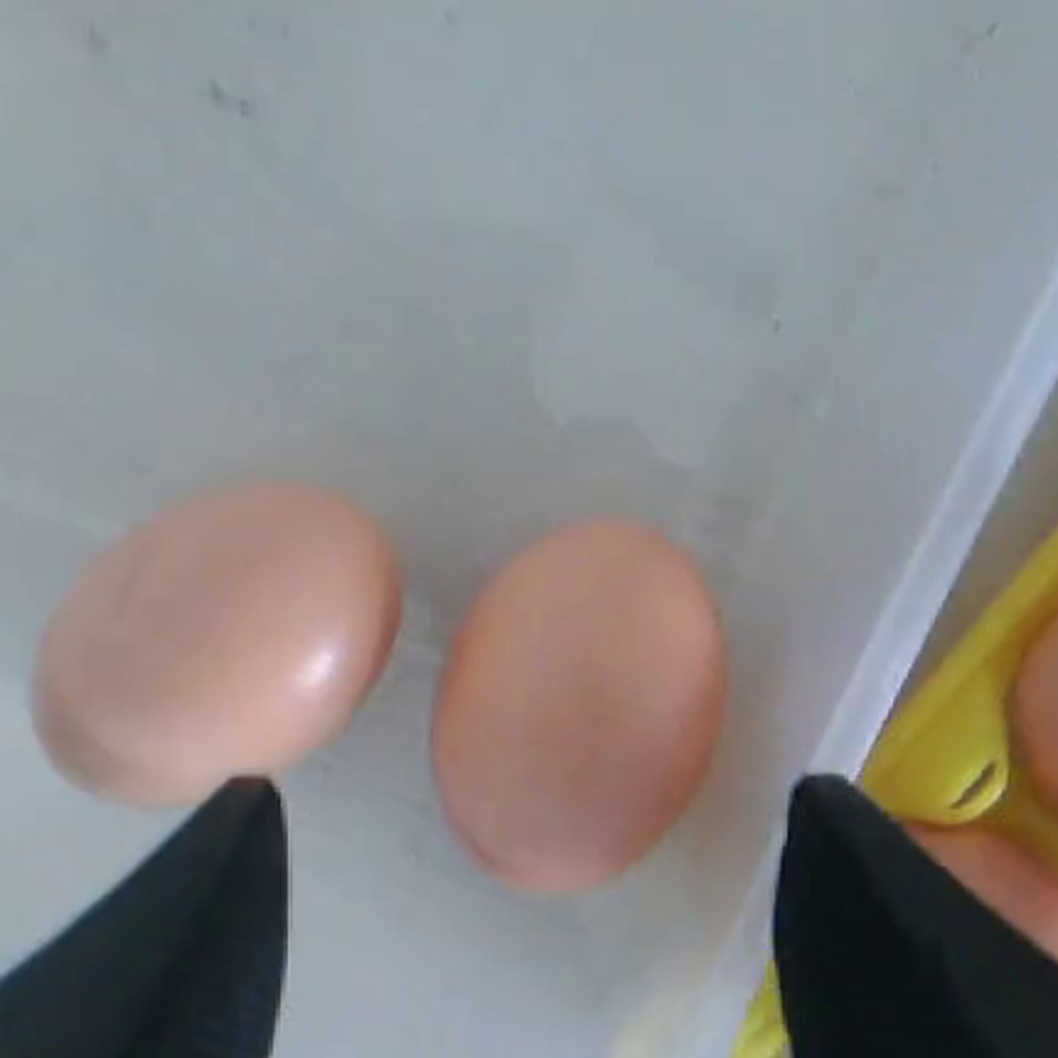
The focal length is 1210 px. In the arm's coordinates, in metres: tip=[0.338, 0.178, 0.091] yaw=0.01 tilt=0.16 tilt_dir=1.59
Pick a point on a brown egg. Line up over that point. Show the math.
Brown egg: at (579, 712)
Where the gripper would land: (535, 710)
Offset right in the picture ≈ 0.005 m
Offset up in the picture ≈ 0.000 m
Picture right, in the arm's axes = (cos(yaw), sin(yaw)) = (cos(0.01), sin(0.01)) = (1.000, 0.010)
Picture up, in the arm's axes = (-sin(yaw), cos(yaw)) = (-0.010, 1.000)
Move = offset right × picture right + offset up × picture up = 0.005 × (1.000, 0.010) + 0.000 × (-0.010, 1.000) = (0.005, 0.000) m
Target = tip + move = (0.338, 0.178) + (0.005, 0.000) = (0.343, 0.178) m
Distance to move = √(0.005² + 0.000²) = 0.005 m
Lined up to begin with (within 0.02 m)? 0.005 < 0.02, so yes
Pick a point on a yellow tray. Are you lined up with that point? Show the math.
Yellow tray: at (938, 768)
Where the gripper would land: (535, 710)
Offset right in the picture ≈ 0.056 m
Offset up in the picture ≈ -0.008 m
Picture right, in the arm's axes = (cos(yaw), sin(yaw)) = (cos(0.01), sin(0.01)) = (1.000, 0.010)
Picture up, in the arm's axes = (-sin(yaw), cos(yaw)) = (-0.010, 1.000)
Move = offset right × picture right + offset up × picture up = 0.056 × (1.000, 0.010) + (-0.008) × (-0.010, 1.000) = (0.056, -0.007) m
Target = tip + move = (0.338, 0.178) + (0.056, -0.007) = (0.394, 0.171) m
Distance to move = √(0.056² + (-0.007)²) = 0.056 m
Lined up (within 0.02 m)? 0.056 ≥ 0.02, so no
